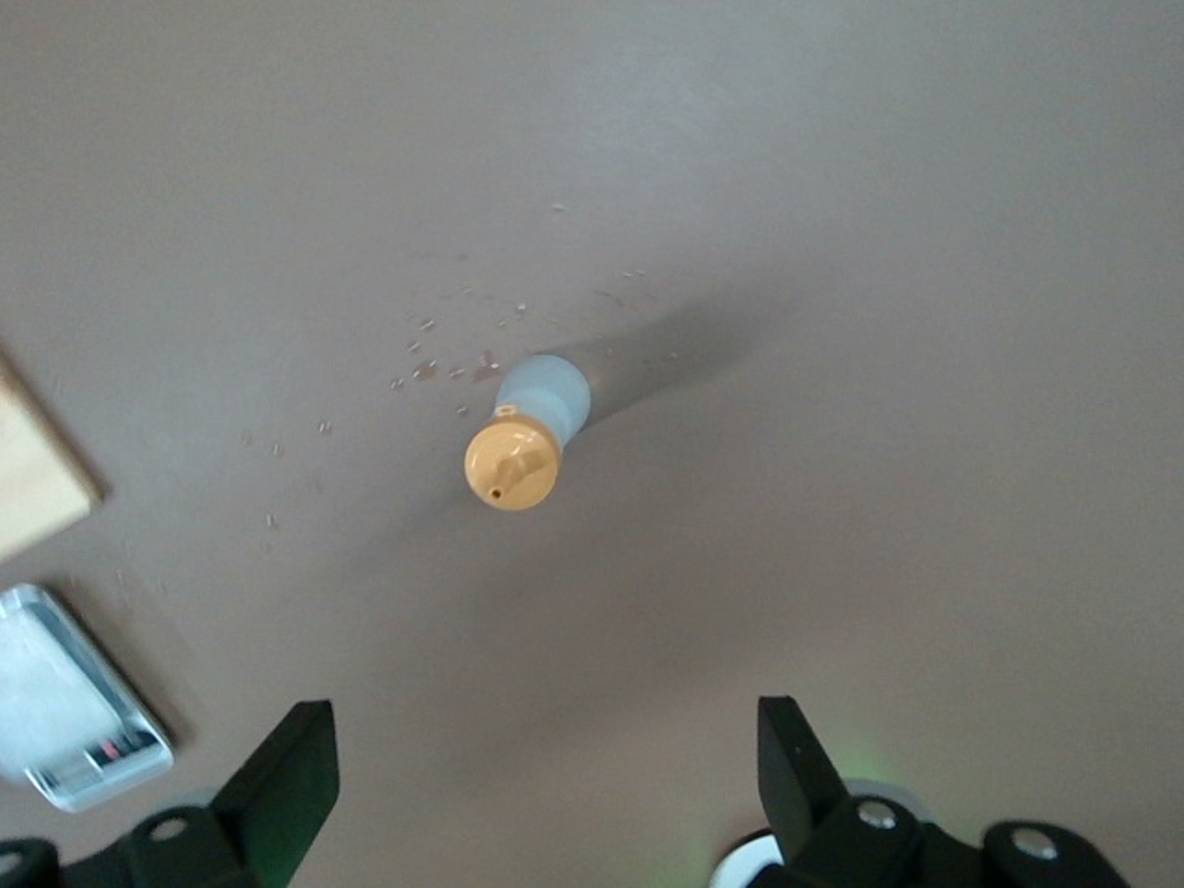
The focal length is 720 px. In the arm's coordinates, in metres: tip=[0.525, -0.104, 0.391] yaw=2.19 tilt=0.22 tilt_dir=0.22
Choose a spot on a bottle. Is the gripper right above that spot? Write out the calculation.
Bottle: at (544, 396)
Spot straight below the gripper: (621, 359)
Error right in the picture ~ -0.046 m
Error up in the picture ~ -0.006 m
Picture right, in the arm's axes = (cos(yaw), sin(yaw)) = (cos(2.19), sin(2.19)) = (-0.580, 0.814)
Picture up, in the arm's axes = (-sin(yaw), cos(yaw)) = (-0.814, -0.580)
Move = error right * picture right + error up * picture up = -0.046 * (-0.580, 0.814) + (-0.006) * (-0.814, -0.580) = (0.032, -0.034) m
New position = tip + move = (0.525, -0.104) + (0.032, -0.034) = (0.557, -0.138) m
Distance to move = sqrt(0.032**2 + (-0.034)**2) = 0.047 m
Lined up (within 0.02 m)? 0.047 >= 0.02, so no
